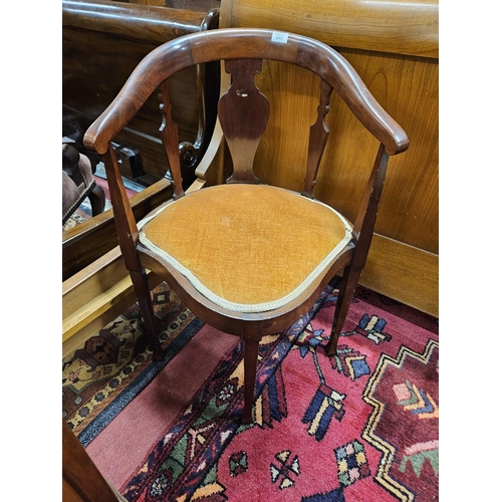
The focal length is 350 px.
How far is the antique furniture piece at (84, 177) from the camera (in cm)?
110.9
